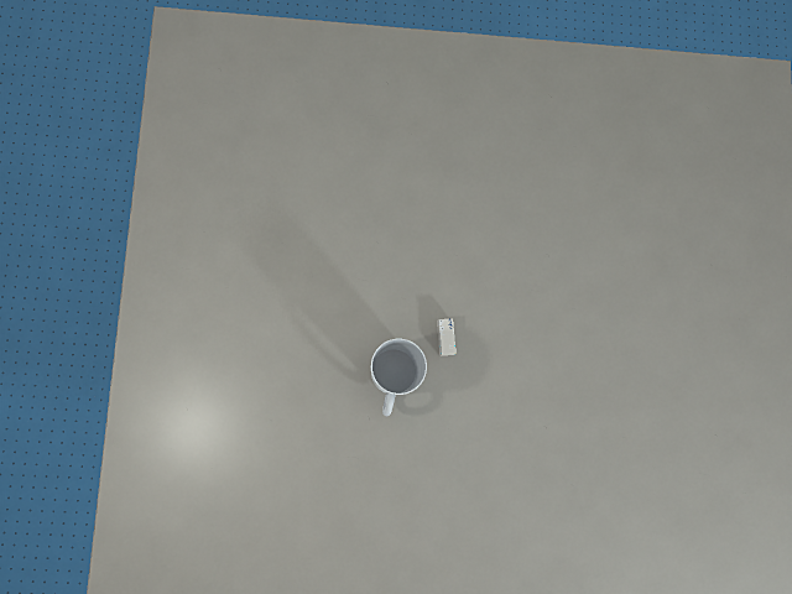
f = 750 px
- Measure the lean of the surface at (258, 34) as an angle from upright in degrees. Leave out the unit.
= 90
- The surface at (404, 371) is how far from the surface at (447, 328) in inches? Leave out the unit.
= 3.4
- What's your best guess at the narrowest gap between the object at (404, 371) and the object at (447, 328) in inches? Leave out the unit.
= 1.4
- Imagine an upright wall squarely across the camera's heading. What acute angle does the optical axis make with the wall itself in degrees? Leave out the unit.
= 11
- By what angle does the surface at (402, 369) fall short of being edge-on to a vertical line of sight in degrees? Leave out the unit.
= 90
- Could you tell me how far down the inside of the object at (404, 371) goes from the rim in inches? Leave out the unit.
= 3.5
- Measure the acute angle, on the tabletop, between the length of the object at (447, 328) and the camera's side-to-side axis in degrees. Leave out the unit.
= 85
